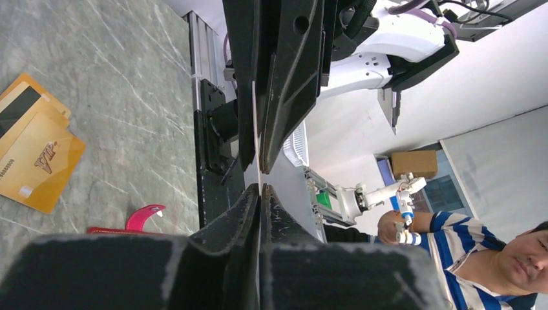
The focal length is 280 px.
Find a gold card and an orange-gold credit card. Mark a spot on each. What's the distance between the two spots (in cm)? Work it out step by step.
Gold card: pixel (39, 163), depth ≈ 25.7 cm
Orange-gold credit card: pixel (23, 77), depth ≈ 26.4 cm
Gap in the image plane ≈ 8.4 cm
Depth gap = 26.4 - 25.7 = 0.7 cm
Straight-line distance = √(gap in the image plane² + depth gap²) = √(8.4² + 0.7²) = 8.4 cm
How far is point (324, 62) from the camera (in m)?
0.195
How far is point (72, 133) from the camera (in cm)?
29.5
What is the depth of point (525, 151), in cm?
224.1
